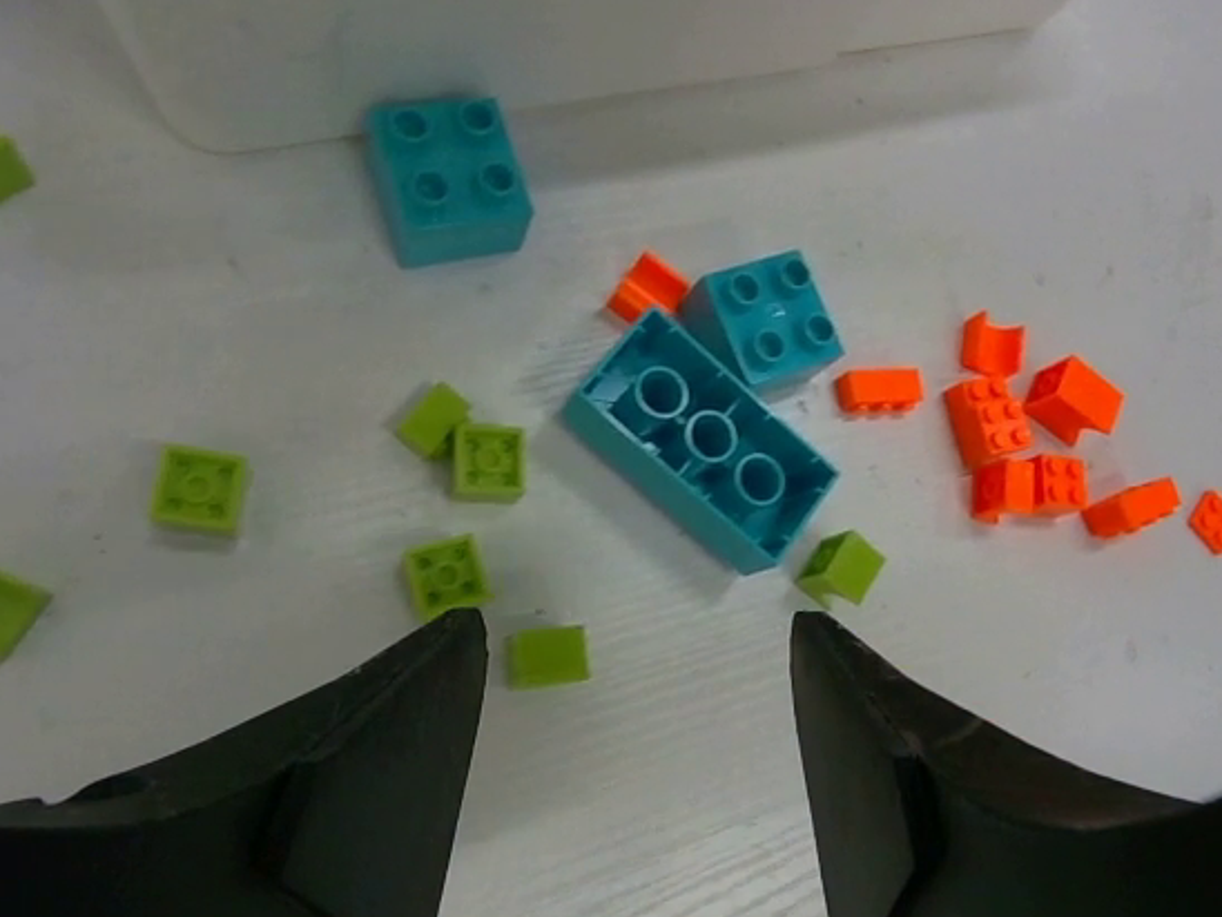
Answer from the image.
Can I get the width of the orange lego near (1071,400)?
Approximately 3 centimeters.
Need the closer of the blue square brick near (451,192) and the orange lego near (1071,400) to the camera.
The blue square brick.
How wide is the blue square brick near (451,192), so I know how far to open the claw?
Approximately 3 centimeters.
